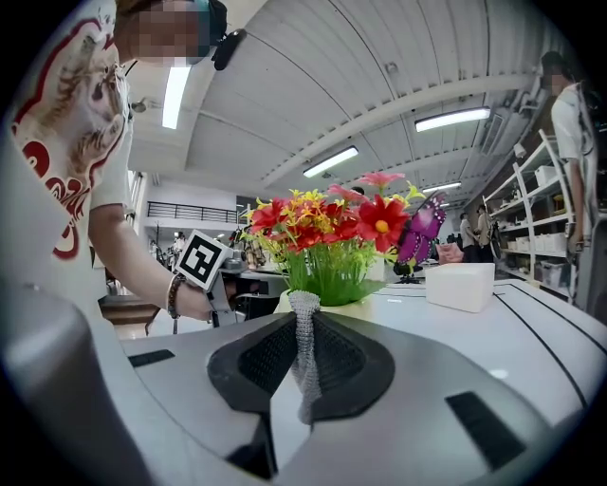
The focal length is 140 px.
Prompt: From where this photo was taken, how far away is the spot at (376, 133)?
Response: About 209 cm

Prompt: Could you estimate how far the pot at (327, 288) is from the camera?
Response: About 14 cm

Prompt: The grey knitted cloth at (303, 352) or the spot at (250, 177): which one is nearer the camera?
Response: The grey knitted cloth at (303, 352)

